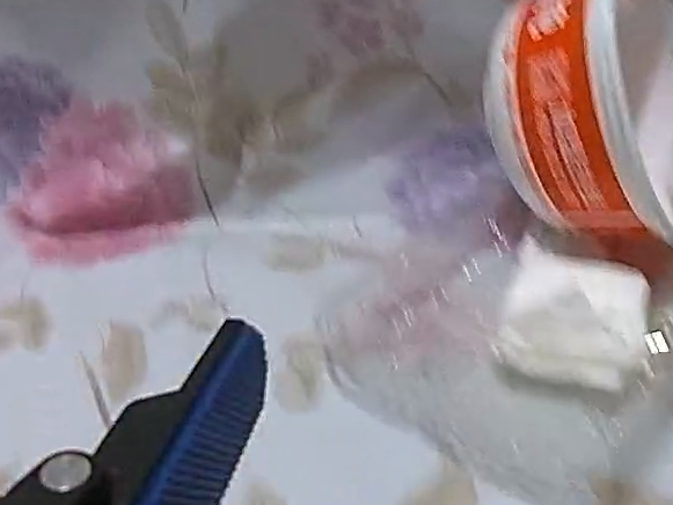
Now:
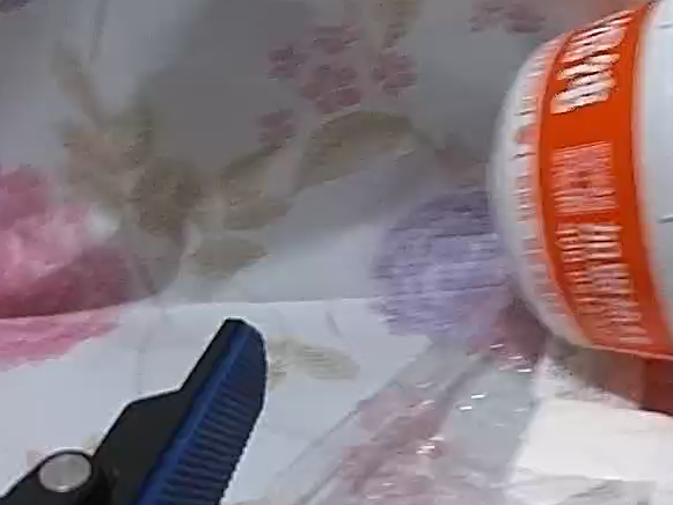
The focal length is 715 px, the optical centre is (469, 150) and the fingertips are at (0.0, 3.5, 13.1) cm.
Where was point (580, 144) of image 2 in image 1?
[548, 83]
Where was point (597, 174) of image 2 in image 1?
[562, 107]
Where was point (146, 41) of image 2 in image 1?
out of view
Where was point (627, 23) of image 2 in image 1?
out of view
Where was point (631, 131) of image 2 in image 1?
[586, 74]
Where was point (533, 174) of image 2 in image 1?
[515, 106]
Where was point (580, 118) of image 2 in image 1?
[547, 63]
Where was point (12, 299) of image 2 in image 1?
[92, 213]
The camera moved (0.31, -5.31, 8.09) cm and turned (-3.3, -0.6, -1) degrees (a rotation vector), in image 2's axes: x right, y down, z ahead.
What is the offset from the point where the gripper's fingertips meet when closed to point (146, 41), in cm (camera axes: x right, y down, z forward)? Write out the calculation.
Match in image 1: out of view, so can't triangulate
Depth by eye ≈ 22.3 cm
Right of the camera ≈ -11.0 cm
Down from the camera ≈ -3.7 cm
From the fingertips = (right, down, depth) - fingertips = (-11.0, -3.7, 22.3) - (0.0, 3.5, 13.1) = (-11.0, -7.2, 9.2) cm
Between the fingers? no
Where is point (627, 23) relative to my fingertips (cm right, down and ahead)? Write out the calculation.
Match in image 1: out of view, so can't triangulate
Depth by eye ≈ 21.3 cm
Right of the camera = (x - centre x) · depth / focal length = (627 - 469) · 21.3 / 715 = 4.7 cm
Down from the camera = (y - centre y) · depth / focal length = (23 - 150) · 21.3 / 715 = -3.8 cm
From the fingertips = (right, down, depth) - fingertips = (4.7, -3.8, 21.3) - (0.0, 3.5, 13.1) = (4.7, -7.3, 8.2) cm
Between the fingers? no
